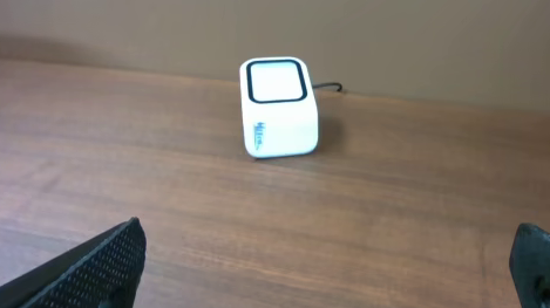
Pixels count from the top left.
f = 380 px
fingertips to the white barcode scanner at (278, 102)	15 inches
